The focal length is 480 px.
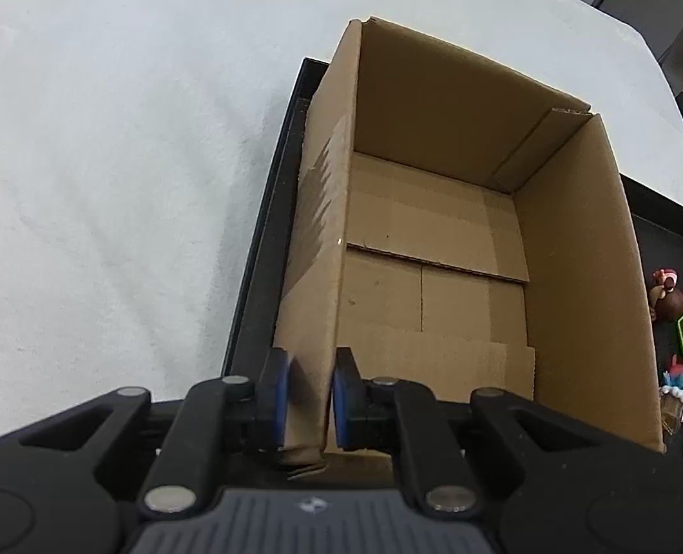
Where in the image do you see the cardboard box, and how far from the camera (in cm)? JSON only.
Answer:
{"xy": [453, 227], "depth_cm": 28.5}

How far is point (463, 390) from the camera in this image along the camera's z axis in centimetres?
24.5

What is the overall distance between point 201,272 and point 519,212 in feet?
0.669

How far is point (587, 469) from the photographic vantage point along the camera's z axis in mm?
65

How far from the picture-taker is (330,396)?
133 mm

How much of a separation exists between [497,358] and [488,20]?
0.372 meters

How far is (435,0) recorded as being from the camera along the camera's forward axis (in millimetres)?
432

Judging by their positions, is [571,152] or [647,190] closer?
[571,152]

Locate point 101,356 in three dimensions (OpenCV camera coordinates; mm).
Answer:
(-115, 40, 211)

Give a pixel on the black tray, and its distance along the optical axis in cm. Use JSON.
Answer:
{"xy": [671, 227], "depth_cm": 37.5}

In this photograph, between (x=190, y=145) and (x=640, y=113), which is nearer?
(x=190, y=145)

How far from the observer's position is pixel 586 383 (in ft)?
0.720

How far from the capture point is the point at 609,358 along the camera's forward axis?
8.21 inches

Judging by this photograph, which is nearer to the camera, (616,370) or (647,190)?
(616,370)

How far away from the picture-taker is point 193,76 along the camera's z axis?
0.981 feet

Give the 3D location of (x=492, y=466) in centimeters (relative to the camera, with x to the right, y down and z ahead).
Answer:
(2.8, 3.5, 8.2)

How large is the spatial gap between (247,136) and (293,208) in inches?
2.42

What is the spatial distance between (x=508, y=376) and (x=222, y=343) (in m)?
0.156

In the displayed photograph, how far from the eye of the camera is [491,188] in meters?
0.307
